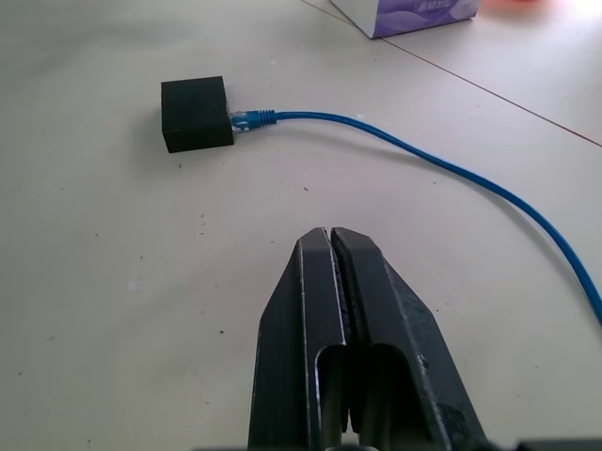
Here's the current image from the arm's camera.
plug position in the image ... (249, 118)
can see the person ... no
